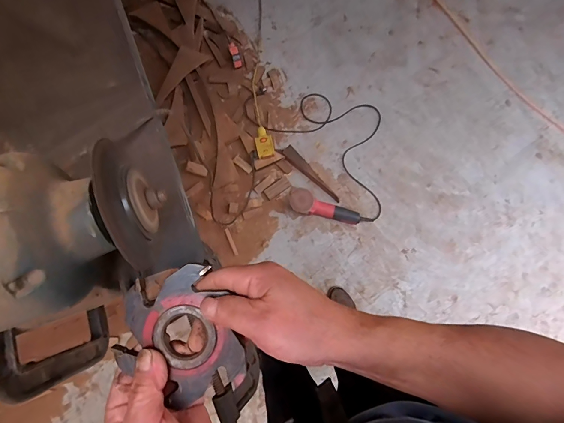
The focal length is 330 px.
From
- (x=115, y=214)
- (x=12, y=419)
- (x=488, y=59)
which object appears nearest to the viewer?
(x=115, y=214)

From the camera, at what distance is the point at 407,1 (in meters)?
1.386

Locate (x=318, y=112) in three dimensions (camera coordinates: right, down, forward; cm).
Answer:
(14.9, -41.3, 136.0)

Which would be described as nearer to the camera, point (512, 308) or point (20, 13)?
point (20, 13)

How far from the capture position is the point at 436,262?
4.178 feet

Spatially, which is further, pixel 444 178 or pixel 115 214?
pixel 444 178

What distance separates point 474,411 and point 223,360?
20.9 cm

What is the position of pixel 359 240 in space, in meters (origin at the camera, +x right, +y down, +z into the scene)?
(0.297, 0.111, 1.279)

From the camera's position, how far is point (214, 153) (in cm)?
127.9

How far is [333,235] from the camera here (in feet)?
4.213

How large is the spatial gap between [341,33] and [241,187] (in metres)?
0.807

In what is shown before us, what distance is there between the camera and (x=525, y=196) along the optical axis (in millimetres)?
1343

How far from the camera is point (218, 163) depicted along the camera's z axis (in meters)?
1.277

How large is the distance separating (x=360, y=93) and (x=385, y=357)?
4.242ft

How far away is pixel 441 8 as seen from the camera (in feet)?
4.534

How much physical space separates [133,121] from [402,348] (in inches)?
16.18

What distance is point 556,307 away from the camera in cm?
128.5

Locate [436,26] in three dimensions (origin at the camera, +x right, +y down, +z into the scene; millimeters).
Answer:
(639, -771, 1374)

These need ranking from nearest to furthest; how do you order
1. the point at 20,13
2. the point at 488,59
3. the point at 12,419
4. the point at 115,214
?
1. the point at 115,214
2. the point at 20,13
3. the point at 12,419
4. the point at 488,59

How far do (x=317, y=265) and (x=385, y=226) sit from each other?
0.306 metres

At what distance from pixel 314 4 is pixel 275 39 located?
221mm

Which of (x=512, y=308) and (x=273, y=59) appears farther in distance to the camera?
(x=273, y=59)

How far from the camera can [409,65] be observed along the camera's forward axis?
139.8cm
